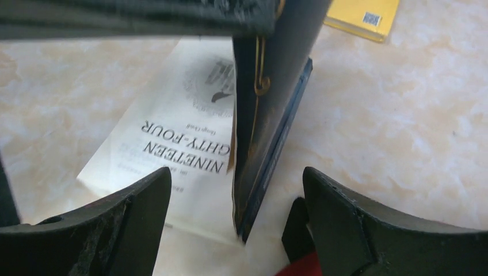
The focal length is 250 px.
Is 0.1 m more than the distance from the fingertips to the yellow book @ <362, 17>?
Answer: no
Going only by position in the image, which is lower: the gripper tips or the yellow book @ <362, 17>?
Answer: the gripper tips
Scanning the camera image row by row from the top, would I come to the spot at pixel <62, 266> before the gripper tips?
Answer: no
